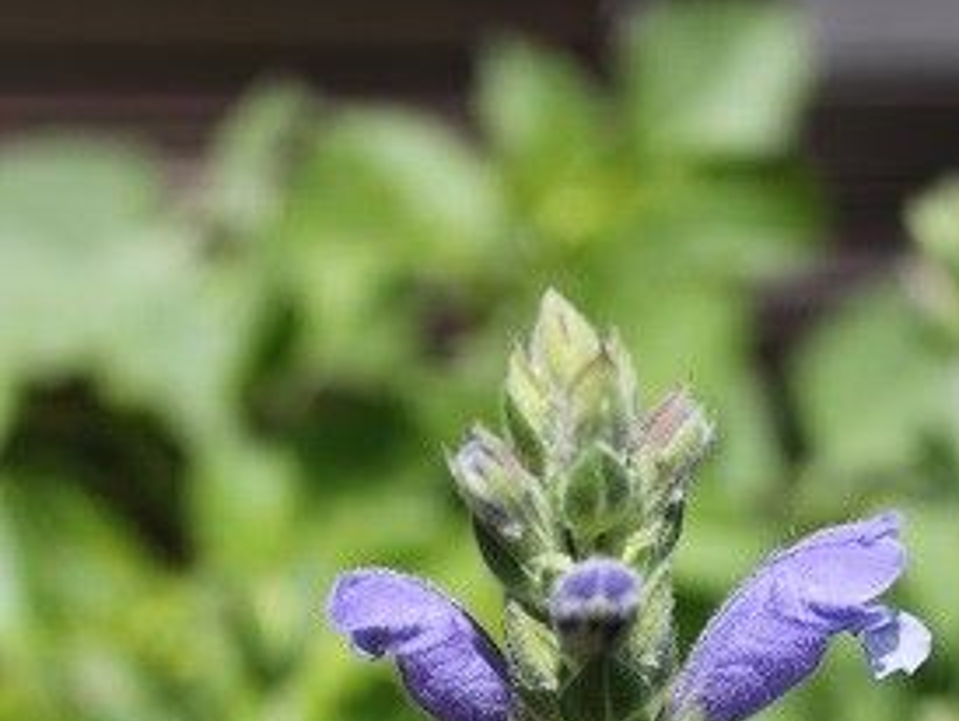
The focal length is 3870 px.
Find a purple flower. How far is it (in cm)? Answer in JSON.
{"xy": [803, 621], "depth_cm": 34.0}
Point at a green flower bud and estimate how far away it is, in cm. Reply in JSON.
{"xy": [502, 505], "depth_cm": 33.3}
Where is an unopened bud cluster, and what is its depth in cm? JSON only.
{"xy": [610, 624], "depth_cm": 32.2}
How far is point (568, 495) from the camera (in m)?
0.329
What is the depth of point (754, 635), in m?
0.344
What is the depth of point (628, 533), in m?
0.333
